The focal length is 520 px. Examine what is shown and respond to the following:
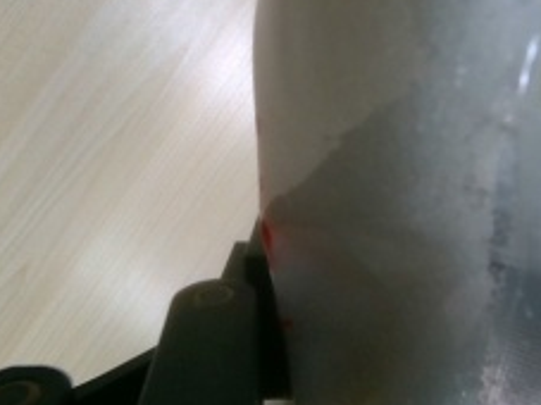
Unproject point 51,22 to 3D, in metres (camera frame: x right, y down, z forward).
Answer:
(-0.086, -0.072, 0.215)

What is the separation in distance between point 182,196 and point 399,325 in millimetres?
250

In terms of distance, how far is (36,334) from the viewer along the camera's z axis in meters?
0.33

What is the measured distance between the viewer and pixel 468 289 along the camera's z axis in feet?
0.22

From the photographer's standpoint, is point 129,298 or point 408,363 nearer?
point 408,363

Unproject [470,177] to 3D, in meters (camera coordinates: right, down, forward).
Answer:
(0.026, -0.003, 0.065)

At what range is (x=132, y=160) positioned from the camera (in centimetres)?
32.3

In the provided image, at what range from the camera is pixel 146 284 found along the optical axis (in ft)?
1.06

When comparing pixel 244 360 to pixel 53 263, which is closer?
pixel 244 360

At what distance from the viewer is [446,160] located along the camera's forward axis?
6.5 cm

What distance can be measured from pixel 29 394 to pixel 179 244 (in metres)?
0.27

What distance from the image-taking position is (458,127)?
0.210ft

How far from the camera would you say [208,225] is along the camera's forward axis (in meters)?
0.33

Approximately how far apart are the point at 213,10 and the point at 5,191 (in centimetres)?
14.2

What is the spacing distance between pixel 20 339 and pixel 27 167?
0.12 metres

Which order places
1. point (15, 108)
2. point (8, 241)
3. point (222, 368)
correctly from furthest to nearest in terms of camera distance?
1. point (8, 241)
2. point (15, 108)
3. point (222, 368)

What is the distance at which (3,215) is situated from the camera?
0.27 m

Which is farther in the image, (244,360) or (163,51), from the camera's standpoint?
(163,51)

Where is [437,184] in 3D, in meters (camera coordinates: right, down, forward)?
(0.022, -0.002, 0.066)

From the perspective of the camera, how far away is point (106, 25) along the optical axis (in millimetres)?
239

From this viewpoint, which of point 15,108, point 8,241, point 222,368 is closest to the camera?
point 222,368

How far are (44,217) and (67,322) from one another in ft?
0.21
